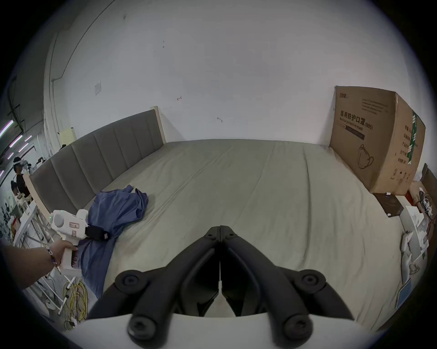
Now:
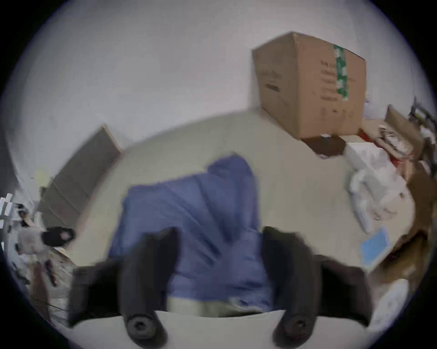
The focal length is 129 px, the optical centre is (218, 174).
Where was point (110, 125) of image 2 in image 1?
[162, 112]
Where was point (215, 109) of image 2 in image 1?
[287, 134]
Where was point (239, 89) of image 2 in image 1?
[316, 121]
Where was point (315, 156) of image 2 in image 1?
[384, 213]
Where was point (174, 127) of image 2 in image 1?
[236, 138]
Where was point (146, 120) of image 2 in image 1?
[207, 121]
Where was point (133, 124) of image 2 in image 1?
[190, 120]
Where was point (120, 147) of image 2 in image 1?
[164, 139]
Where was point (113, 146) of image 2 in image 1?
[159, 135]
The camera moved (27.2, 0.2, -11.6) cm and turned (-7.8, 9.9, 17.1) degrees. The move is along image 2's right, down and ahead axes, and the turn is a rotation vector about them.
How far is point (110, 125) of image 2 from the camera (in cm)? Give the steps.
In image 1: (162, 112)
Lens distortion: too large to triangulate
Estimated depth ≈ 97.7 cm
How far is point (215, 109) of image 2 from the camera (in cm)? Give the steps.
In image 1: (287, 134)
Lens distortion: too large to triangulate
Estimated depth ≈ 100.1 cm
